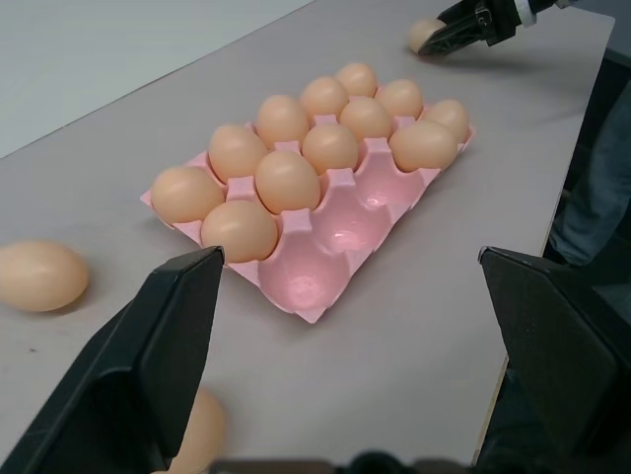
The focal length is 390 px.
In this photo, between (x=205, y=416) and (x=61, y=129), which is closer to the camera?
(x=205, y=416)

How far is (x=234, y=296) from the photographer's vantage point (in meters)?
0.227

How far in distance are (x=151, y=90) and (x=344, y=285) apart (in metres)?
0.279

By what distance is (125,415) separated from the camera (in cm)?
6.2

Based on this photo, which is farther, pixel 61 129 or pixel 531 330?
pixel 61 129

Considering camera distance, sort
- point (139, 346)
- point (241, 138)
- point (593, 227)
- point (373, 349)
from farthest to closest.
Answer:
point (593, 227)
point (241, 138)
point (373, 349)
point (139, 346)

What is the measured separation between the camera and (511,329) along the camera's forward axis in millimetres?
90

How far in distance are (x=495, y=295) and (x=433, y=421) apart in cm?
11.2

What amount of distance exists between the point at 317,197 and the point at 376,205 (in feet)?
0.150

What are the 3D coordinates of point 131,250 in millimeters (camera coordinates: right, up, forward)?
(-116, -7, 243)

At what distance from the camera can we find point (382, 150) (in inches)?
10.53

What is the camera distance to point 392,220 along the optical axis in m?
0.231

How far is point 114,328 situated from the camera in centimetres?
6.5

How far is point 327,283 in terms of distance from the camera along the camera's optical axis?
0.713ft

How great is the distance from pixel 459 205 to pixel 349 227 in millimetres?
94

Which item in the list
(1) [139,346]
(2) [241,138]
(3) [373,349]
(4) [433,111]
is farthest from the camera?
(4) [433,111]

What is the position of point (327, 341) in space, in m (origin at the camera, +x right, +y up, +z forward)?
(0.006, -0.055, 0.209)

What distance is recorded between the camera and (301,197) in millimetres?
234

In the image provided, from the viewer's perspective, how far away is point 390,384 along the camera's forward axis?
0.638 ft

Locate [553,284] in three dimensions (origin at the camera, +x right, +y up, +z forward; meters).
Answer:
(0.046, -0.009, 0.074)

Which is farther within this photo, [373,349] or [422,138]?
[422,138]

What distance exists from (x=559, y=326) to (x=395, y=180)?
207 millimetres

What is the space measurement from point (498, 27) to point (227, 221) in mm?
351
